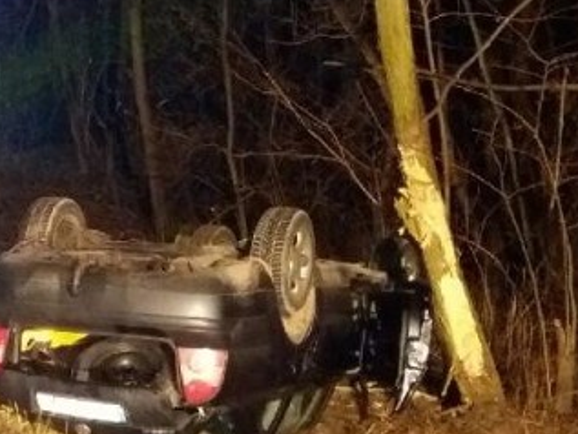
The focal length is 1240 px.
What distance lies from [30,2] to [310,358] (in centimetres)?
1566

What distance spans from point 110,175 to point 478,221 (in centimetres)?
872

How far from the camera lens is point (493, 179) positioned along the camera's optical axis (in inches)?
442

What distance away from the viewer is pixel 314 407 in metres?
6.99

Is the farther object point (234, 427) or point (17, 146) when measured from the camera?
point (17, 146)

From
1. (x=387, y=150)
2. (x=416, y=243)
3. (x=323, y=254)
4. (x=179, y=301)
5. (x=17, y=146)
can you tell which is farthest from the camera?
(x=17, y=146)

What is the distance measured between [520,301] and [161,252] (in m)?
3.09

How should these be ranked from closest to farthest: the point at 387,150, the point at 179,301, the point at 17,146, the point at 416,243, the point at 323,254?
the point at 179,301 → the point at 416,243 → the point at 387,150 → the point at 323,254 → the point at 17,146

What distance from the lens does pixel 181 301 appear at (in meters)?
5.82

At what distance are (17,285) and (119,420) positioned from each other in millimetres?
871

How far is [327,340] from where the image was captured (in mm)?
6924

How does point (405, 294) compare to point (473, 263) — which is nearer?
point (405, 294)

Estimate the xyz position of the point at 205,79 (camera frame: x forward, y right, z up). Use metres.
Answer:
(16.09, -1.09, 1.79)

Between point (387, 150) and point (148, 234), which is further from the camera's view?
point (148, 234)

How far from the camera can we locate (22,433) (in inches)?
250

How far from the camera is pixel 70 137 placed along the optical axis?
2200cm

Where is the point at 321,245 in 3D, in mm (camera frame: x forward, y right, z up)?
(14329, 364, -324)

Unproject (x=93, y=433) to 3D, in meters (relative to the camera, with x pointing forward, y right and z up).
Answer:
(6.01, -0.96, -1.06)

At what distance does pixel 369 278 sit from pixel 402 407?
830mm

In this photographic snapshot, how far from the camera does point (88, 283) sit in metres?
5.99

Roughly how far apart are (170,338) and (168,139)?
35.9ft

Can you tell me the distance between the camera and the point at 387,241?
26.7 ft

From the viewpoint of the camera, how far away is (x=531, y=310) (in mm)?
8292
